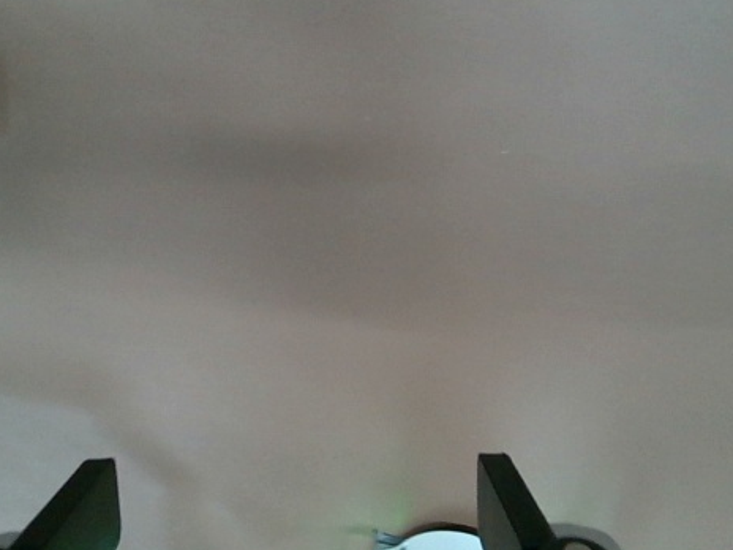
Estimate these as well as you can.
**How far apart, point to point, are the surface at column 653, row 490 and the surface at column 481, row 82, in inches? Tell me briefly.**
About 17.2 inches.

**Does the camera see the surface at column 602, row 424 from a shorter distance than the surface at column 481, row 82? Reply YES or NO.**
NO

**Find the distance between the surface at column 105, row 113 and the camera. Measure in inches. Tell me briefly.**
Looks like 20.2 inches.

